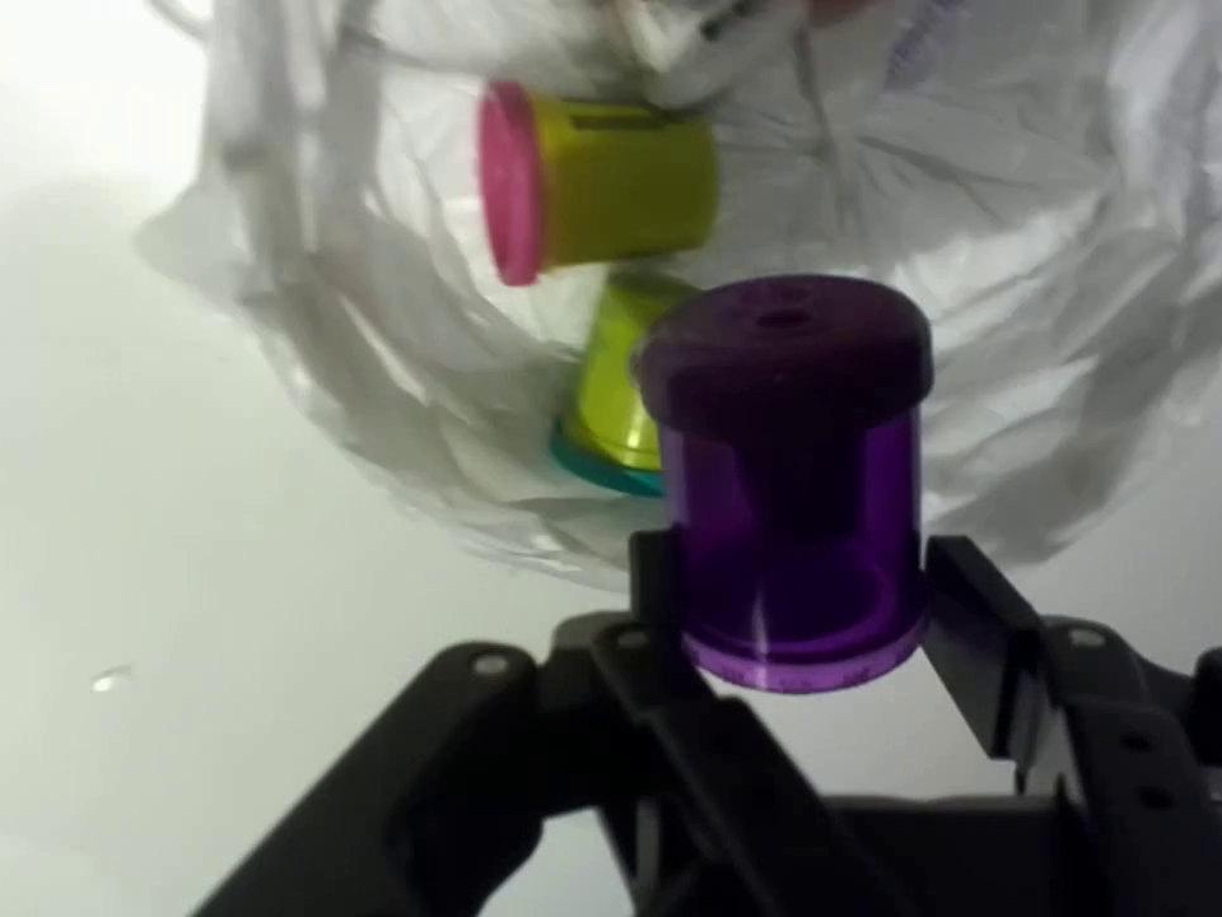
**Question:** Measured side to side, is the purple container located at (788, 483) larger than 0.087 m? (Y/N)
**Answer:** N

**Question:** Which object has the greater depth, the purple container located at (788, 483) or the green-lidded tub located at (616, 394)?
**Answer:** the green-lidded tub

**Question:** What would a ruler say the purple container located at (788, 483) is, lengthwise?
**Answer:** approx. 0.072 m

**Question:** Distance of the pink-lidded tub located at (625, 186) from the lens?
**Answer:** approx. 0.229 m

